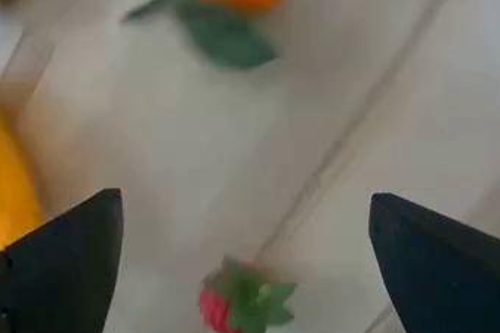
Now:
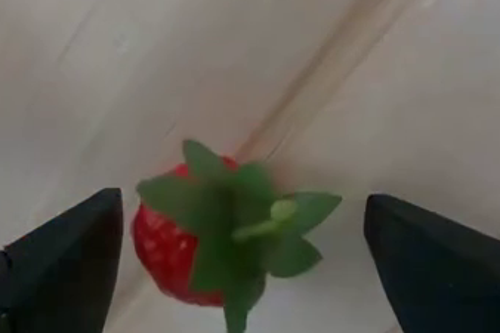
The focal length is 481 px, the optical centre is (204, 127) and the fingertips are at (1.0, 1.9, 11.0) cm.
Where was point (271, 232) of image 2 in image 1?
[263, 302]
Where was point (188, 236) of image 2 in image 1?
[225, 303]
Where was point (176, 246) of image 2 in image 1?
[220, 309]
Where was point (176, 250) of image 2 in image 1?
[220, 311]
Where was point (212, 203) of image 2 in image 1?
[236, 289]
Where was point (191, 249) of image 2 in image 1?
[227, 310]
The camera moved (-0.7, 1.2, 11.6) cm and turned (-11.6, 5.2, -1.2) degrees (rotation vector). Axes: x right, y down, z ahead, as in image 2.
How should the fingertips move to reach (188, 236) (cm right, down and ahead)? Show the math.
In image 1: (225, 303)
Lens distortion: small, but there's too little parallax to triangulate reliably
Estimated depth ≈ 9.7 cm
Right of the camera = (x - centre x) · depth / focal length = (188 - 204) · 9.7 / 481 = -0.3 cm
Down from the camera = (y - centre y) · depth / focal length = (236 - 127) · 9.7 / 481 = 2.2 cm
Offset = (right, down, depth) - fingertips = (-0.3, 2.2, 9.7) - (1.0, 1.9, 11.0) = (-1.3, 0.3, -1.3) cm
Between the fingers? yes
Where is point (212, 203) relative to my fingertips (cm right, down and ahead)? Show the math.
In image 1: (236, 289)
Lens distortion: small, but there's too little parallax to triangulate reliably
Estimated depth ≈ 9.6 cm
Right of the camera = (x - centre x) · depth / focal length = (212 - 204) · 9.6 / 481 = 0.2 cm
Down from the camera = (y - centre y) · depth / focal length = (203 - 127) · 9.6 / 481 = 1.5 cm
Offset = (right, down, depth) - fingertips = (0.2, 1.5, 9.6) - (1.0, 1.9, 11.0) = (-0.8, -0.4, -1.4) cm
Between the fingers? yes
